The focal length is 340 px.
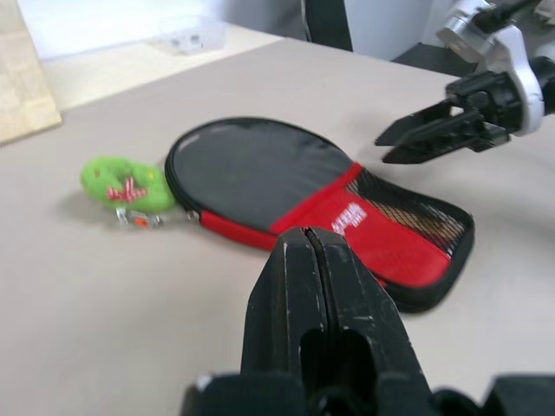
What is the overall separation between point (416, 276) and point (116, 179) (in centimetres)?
23.3

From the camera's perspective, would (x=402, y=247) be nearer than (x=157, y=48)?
Yes

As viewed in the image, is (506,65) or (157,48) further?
(157,48)

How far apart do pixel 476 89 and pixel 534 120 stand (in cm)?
4.7

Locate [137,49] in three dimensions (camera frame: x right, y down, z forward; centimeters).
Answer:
(-25.7, -30.2, 63.1)

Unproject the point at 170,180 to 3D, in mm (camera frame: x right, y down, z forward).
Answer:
(-90, -27, 293)

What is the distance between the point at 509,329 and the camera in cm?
21.3

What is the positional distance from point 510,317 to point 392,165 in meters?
0.180

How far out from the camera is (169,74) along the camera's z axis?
54.0cm

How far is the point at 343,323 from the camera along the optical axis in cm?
6.1

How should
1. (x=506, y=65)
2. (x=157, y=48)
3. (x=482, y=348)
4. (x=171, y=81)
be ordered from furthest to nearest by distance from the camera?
(x=157, y=48)
(x=171, y=81)
(x=506, y=65)
(x=482, y=348)

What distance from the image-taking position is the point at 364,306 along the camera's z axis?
0.211 ft

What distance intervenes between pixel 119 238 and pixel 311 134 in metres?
0.222

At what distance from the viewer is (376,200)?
0.928ft

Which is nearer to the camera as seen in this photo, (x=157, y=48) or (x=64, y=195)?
(x=64, y=195)

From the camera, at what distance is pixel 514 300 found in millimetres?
231

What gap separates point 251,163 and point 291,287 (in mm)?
267

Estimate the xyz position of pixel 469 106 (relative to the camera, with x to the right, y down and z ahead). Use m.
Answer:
(0.151, -0.083, 0.265)

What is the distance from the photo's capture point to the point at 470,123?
0.265 meters

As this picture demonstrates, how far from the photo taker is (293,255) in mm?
75

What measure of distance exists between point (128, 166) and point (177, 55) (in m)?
0.413

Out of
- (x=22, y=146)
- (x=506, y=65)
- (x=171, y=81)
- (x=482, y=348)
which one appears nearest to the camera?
(x=482, y=348)

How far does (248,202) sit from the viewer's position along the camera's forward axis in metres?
0.279
